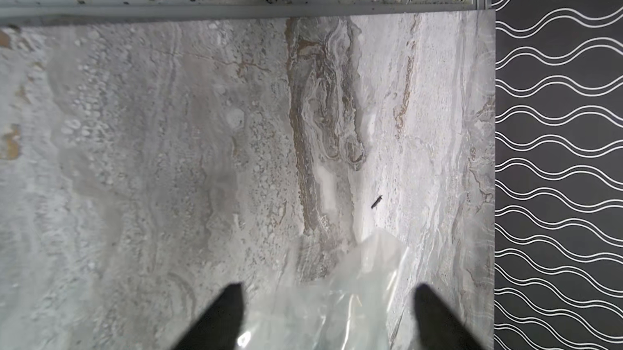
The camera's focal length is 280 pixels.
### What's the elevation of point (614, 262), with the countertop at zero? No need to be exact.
14 centimeters.

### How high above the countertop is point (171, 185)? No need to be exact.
0 centimeters.

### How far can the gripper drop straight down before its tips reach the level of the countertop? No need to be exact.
8 centimeters.

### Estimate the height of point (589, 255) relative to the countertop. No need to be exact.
11 centimeters.

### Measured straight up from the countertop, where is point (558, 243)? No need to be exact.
8 centimeters.

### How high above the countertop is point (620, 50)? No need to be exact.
12 centimeters.

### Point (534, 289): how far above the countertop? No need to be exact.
5 centimeters.

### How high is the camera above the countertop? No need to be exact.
15 centimeters.

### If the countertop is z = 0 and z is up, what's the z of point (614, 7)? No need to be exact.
12 centimeters.

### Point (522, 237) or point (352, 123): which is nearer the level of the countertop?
Point (352, 123).

